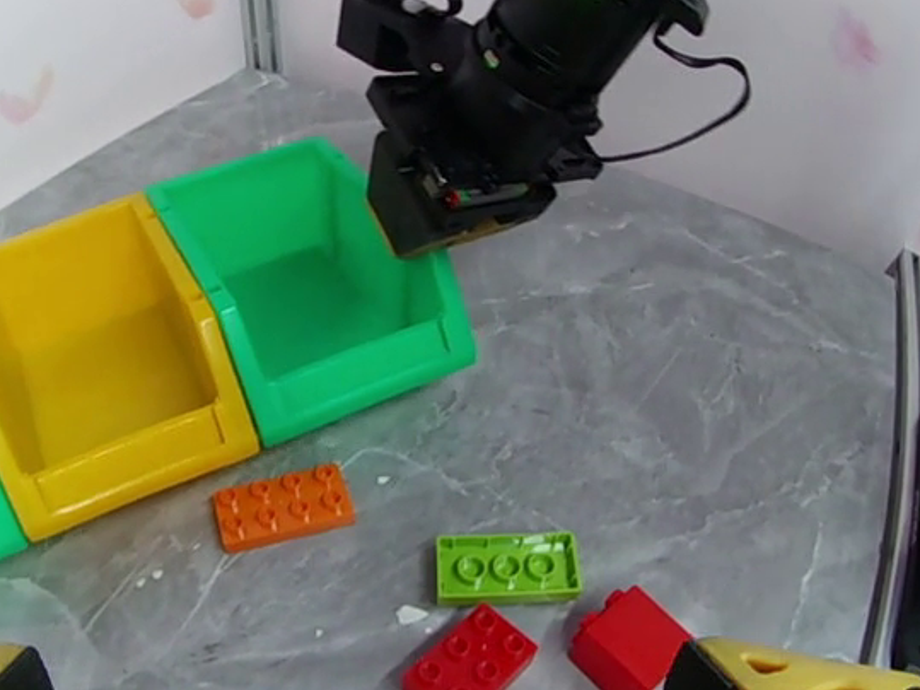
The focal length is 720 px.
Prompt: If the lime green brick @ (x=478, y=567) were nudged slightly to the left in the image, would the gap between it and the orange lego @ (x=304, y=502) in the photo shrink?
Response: Yes.

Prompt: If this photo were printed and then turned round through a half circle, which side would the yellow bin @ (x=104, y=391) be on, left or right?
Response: Right.

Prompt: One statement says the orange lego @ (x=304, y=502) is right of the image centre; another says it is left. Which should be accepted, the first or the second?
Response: The second.

